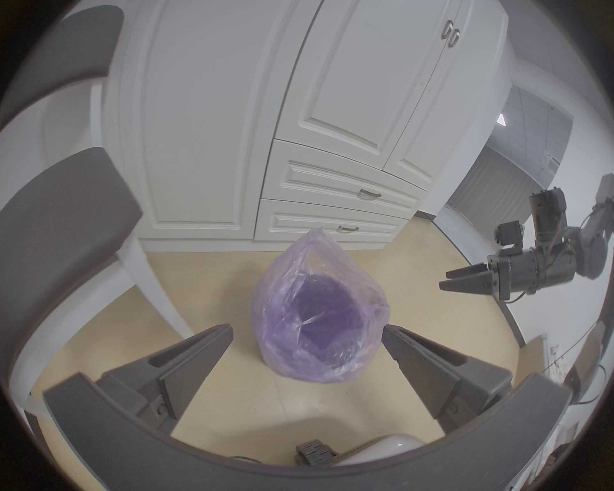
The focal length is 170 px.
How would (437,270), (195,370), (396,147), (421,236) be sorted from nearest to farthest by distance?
1. (195,370)
2. (396,147)
3. (437,270)
4. (421,236)

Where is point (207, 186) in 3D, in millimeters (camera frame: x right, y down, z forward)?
(-277, -166, 407)

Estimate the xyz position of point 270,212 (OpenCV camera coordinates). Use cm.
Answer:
(-12.2, -11.3, 54.2)

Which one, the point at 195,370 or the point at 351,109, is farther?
the point at 351,109

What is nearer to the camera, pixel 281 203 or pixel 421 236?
pixel 281 203

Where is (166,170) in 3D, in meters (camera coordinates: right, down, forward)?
(-0.366, -0.197, 0.328)

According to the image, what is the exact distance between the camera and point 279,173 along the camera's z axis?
1.477 ft

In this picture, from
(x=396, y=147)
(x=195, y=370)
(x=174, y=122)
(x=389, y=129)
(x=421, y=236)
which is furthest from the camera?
(x=421, y=236)

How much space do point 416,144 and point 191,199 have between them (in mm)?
788

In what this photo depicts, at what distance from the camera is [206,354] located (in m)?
0.06

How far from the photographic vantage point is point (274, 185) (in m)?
0.47

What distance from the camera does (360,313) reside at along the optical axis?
340 millimetres

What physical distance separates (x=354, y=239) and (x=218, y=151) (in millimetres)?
679

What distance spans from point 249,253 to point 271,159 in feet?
1.28

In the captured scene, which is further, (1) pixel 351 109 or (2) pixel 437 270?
(2) pixel 437 270

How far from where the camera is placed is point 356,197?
60.4 centimetres

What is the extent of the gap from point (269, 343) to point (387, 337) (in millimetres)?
210

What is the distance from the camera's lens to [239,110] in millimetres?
296

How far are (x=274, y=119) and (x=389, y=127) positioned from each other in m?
0.36

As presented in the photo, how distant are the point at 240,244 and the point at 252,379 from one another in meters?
0.46

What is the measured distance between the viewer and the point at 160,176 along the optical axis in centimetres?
33.0

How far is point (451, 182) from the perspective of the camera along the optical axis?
1543 mm

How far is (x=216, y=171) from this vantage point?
385 millimetres
